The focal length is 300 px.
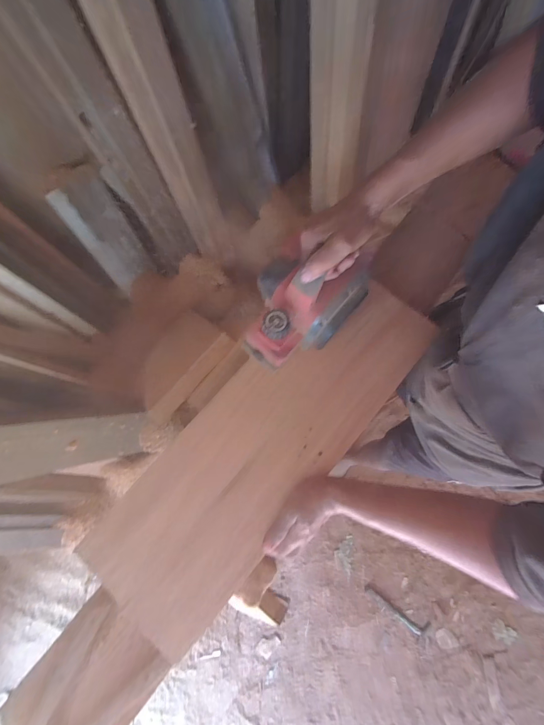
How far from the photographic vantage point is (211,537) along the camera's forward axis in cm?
44.5

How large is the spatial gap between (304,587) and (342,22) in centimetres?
212.5

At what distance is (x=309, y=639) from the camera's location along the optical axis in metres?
1.04

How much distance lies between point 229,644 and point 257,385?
111.2cm

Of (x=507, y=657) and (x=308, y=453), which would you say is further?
(x=507, y=657)

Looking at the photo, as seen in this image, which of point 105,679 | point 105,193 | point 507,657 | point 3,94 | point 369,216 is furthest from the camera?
point 507,657

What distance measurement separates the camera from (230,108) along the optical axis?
0.93 metres

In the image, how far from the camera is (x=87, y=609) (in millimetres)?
441

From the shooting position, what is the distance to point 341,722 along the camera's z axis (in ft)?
3.22

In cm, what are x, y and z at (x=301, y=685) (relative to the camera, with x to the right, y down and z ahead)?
(10.0, 111.1, 101.4)

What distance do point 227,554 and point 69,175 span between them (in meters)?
0.94

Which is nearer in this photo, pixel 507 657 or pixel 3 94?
pixel 3 94

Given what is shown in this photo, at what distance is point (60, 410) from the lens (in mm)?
791

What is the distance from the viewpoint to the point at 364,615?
105.8 centimetres

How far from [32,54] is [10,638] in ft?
5.41

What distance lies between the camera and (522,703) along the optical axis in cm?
98.2

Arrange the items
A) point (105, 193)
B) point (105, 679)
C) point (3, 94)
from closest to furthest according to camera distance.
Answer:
point (105, 679), point (3, 94), point (105, 193)

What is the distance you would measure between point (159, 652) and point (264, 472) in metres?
0.28

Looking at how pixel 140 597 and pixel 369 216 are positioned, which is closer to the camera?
pixel 369 216

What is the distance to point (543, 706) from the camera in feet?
3.23

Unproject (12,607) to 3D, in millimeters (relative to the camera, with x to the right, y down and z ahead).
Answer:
(-914, 865, 1042)

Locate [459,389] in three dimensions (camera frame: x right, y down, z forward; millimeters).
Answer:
(254, 37, 400)

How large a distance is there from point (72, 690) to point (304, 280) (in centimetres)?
65.4
